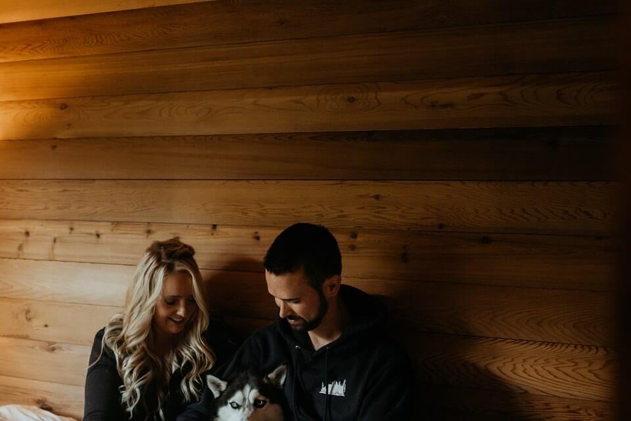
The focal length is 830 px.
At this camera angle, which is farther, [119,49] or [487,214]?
[119,49]

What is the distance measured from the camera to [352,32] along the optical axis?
2.51m

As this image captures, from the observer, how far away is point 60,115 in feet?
9.44

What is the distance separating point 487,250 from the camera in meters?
2.34

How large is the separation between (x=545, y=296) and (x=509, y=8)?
765 mm

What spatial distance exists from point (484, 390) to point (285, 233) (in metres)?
0.69

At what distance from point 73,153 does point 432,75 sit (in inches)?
49.4

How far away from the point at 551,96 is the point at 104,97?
1.43 metres

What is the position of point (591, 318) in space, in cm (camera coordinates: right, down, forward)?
(69, 28, 225)

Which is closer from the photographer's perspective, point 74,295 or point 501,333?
point 501,333

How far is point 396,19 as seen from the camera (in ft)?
8.08

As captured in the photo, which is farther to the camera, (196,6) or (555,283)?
(196,6)

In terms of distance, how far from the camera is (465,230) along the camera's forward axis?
2.36m

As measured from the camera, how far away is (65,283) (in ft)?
9.32

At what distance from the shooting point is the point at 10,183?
9.67 feet

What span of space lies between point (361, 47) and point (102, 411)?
50.6 inches

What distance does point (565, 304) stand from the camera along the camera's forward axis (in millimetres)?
2267

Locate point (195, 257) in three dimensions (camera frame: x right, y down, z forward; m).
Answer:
(-0.39, 0.15, 2.67)

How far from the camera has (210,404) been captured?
89.3 inches

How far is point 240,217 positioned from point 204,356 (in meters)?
0.47

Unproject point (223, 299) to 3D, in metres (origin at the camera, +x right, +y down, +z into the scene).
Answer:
(-0.29, 0.28, 2.63)
